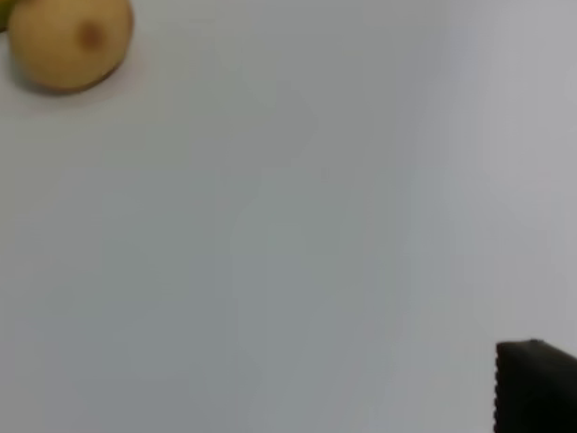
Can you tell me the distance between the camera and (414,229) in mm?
379

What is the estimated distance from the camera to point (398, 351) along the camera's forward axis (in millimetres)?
340

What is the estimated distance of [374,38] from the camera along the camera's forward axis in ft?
1.527

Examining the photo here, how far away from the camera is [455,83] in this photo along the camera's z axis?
17.22 inches

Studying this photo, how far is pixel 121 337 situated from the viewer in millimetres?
355

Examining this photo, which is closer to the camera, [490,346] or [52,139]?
[490,346]

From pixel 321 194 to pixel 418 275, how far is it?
0.214 ft

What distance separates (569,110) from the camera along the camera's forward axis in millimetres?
418

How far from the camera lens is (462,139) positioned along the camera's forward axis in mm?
412

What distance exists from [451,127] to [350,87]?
0.060m

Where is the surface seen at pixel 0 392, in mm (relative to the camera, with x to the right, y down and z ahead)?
(-120, 74, 341)

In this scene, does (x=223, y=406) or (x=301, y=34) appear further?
(x=301, y=34)

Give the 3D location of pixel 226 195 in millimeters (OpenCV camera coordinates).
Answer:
(-30, -10, 401)

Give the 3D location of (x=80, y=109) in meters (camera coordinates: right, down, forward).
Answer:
(-0.113, -0.058, 0.449)

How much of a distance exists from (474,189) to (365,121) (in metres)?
0.070

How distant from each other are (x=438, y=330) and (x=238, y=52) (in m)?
0.208

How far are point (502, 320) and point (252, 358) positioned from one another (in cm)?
10.6

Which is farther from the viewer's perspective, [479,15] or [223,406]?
[479,15]

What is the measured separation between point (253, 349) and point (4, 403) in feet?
0.345

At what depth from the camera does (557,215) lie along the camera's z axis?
0.378 m

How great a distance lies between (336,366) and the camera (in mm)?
337
